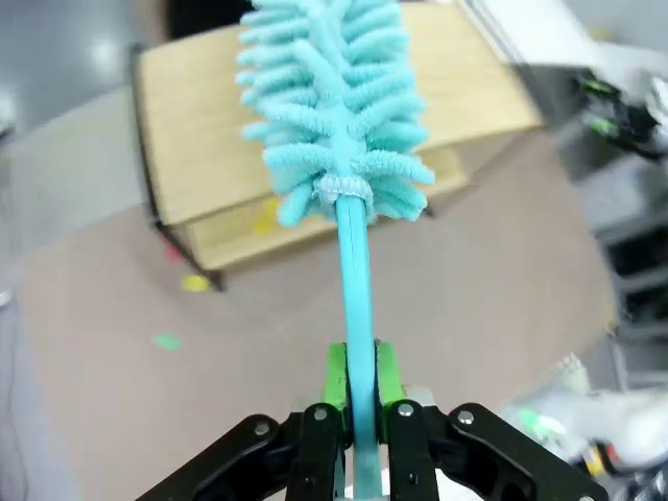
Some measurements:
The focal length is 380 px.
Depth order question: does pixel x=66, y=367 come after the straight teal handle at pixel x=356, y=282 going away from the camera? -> yes
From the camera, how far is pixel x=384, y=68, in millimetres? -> 124
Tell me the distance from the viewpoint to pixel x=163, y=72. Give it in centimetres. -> 31.1
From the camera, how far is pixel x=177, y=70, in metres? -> 0.313
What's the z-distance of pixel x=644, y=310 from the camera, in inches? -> 64.1
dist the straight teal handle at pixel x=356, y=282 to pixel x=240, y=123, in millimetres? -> 242
